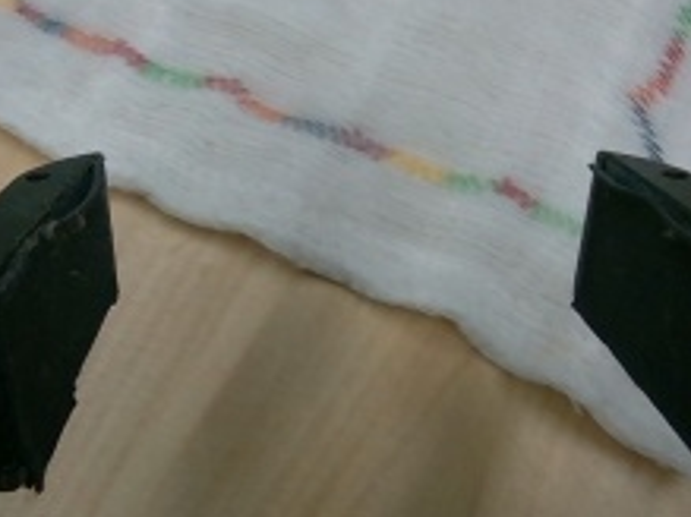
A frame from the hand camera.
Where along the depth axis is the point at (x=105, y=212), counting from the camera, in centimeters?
9.4 cm.
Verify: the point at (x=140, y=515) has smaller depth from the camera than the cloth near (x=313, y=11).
Yes.
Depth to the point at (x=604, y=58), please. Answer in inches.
6.2 in.
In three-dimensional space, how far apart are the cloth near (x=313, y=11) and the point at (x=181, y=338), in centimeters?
8.5 cm.
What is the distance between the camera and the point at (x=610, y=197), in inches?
3.7 in.
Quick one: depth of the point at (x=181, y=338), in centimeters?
13.1 cm.
